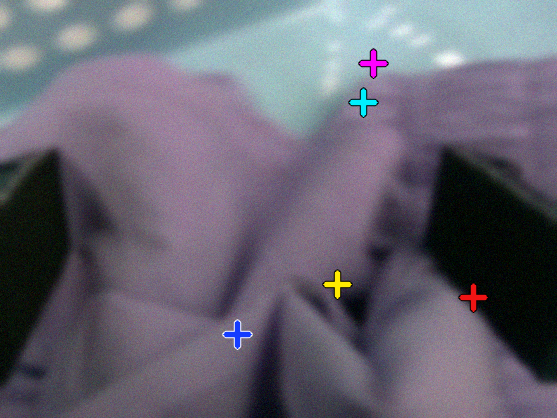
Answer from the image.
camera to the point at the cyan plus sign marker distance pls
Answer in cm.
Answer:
12.5cm.
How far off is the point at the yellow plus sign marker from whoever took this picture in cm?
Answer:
Somewhere near 10.8cm.
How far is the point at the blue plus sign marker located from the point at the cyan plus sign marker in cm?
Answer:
Looks like 7.0cm.
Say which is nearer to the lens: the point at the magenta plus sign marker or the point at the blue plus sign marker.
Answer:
I'd say the point at the blue plus sign marker.
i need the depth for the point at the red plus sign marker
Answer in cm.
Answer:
Looks like 9.7cm.
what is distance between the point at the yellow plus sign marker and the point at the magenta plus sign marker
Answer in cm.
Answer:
Somewhere around 6.9cm.
